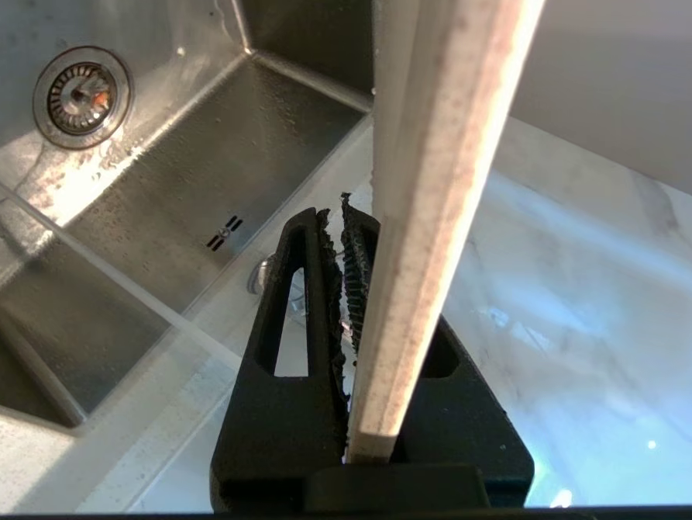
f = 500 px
Teleop here, how wide is the round drain seen at x=84, y=86 so I can set the jaws? Round it.
Answer:
11 centimetres
please estimate depth for the round drain seen at x=84, y=86
Round it.
Answer:
54 centimetres
